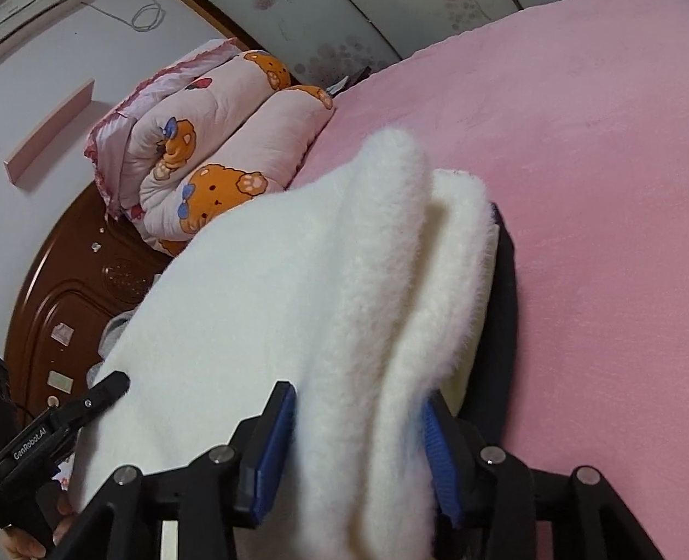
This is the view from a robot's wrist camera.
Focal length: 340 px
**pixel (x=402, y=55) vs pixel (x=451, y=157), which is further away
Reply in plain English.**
Farther: pixel (x=402, y=55)

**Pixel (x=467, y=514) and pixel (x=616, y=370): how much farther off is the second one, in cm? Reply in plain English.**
8.9 cm, approximately.

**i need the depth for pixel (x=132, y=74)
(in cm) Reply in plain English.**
Close to 114.1 cm.

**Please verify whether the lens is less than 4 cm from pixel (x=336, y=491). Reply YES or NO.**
NO

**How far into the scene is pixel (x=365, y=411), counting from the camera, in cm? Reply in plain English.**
10.1 cm or so.

